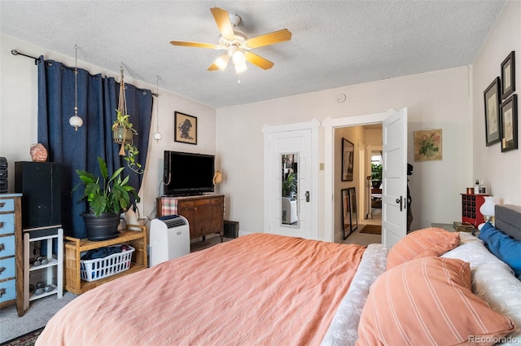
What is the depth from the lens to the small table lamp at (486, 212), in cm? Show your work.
Edge pixels: (484, 196), (482, 226)
Actual span across the view ≈ 23.8 cm
Span in the image = √((484 − 482)² + (226 − 196)²) = 30 px
Focal length ≈ 250 px
Depth = focal length × actual span / span in the image = 250 × 23.8 / 30 = 198.3 cm
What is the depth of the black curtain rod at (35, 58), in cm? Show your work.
Edge pixels: (11, 50), (38, 61)
Actual span across the view ≈ 30.3 cm
Span in the image = √((38 − 11)² + (61 − 50)²) = 29 px
Depth = focal length × actual span / span in the image = 250 × 30.3 / 29 = 261.2 cm
